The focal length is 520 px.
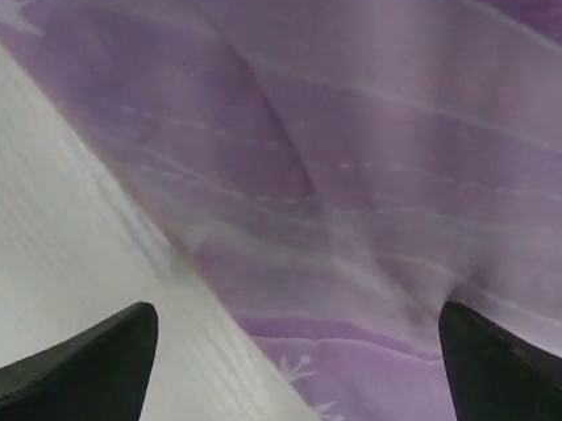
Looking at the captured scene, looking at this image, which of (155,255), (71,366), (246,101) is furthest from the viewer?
(155,255)

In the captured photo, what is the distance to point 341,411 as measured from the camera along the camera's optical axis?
18.1 centimetres

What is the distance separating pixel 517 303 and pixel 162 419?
13.8 centimetres

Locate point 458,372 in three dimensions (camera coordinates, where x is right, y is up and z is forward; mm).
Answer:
(45, -41, 126)

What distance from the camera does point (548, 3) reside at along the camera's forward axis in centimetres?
9.9

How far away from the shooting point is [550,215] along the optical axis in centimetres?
12.6

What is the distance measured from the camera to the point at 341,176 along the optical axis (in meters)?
0.128

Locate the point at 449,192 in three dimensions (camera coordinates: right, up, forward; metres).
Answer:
(0.042, 0.004, 0.126)

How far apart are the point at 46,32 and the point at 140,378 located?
0.085 m

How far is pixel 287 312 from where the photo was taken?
6.15 inches

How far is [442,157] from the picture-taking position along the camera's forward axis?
12.1 centimetres

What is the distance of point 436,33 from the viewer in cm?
10.6

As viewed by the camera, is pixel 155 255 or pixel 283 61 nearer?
pixel 283 61

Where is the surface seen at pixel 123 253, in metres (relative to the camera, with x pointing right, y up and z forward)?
(-0.046, -0.013, 0.151)

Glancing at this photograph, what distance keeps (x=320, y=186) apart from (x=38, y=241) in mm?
85

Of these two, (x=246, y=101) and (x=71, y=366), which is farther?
(x=246, y=101)

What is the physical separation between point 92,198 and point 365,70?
3.13 inches

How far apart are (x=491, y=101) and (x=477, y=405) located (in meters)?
0.068

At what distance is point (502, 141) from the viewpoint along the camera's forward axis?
0.117 meters

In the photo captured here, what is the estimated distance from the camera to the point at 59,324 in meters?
0.173

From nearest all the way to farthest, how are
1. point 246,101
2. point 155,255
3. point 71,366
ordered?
point 71,366
point 246,101
point 155,255

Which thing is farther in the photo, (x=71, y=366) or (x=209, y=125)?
(x=209, y=125)
